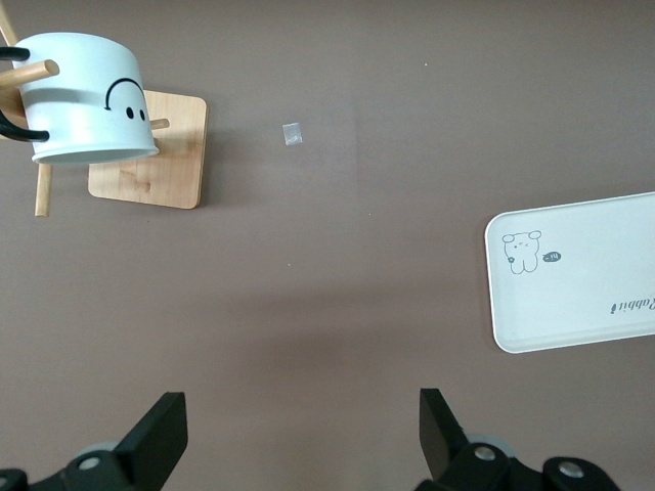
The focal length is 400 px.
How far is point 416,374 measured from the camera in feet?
2.013

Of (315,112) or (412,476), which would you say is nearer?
(315,112)

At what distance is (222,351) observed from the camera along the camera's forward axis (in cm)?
60.8

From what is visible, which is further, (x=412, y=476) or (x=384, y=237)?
(x=412, y=476)

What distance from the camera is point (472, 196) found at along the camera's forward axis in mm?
586

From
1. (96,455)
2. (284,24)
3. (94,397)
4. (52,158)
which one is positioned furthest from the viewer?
(94,397)

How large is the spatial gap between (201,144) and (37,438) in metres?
0.529

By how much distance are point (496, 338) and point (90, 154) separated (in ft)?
1.879

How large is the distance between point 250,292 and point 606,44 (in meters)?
0.630

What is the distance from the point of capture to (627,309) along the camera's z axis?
60.2 cm

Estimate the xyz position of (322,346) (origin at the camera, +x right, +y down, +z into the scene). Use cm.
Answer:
(-1.2, 14.8, 60.8)

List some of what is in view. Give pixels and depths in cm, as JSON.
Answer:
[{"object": "tray", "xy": [583, 277], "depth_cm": 59.8}, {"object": "cup", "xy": [83, 102], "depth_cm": 29.4}]

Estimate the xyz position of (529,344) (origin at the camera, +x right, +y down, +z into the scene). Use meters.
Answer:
(0.305, 0.145, 0.605)

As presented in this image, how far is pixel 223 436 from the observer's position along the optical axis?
0.623m

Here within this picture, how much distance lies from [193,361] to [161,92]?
40.3 cm

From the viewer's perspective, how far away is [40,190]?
346 millimetres

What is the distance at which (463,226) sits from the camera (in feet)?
1.938

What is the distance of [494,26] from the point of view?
0.560 metres
